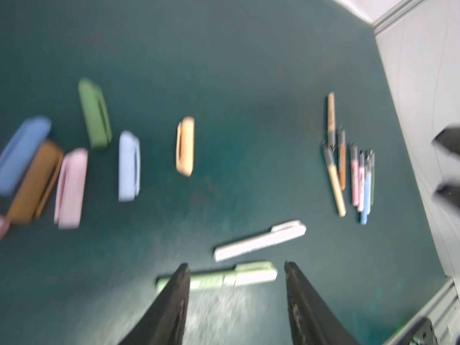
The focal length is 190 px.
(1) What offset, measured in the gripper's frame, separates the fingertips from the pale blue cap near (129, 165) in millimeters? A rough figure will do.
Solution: 99 to the left, then 5 up, then 104 forward
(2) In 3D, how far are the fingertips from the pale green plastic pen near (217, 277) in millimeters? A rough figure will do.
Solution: 124
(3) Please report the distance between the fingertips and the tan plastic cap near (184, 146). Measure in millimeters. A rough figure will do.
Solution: 152
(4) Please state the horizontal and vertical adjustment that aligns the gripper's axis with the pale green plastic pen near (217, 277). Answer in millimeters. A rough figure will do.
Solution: 18 to the left, then 101 down
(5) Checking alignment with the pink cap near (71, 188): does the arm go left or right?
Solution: left
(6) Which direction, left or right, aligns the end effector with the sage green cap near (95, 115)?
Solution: left
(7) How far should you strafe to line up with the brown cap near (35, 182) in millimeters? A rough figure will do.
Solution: 153 to the left
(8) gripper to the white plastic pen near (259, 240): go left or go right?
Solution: right
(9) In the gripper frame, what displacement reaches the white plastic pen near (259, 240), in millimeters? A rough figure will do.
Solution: 31 to the right, then 99 down, then 115 forward
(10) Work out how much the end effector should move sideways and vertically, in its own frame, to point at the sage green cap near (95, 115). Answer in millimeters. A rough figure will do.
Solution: 127 to the left, then 46 up
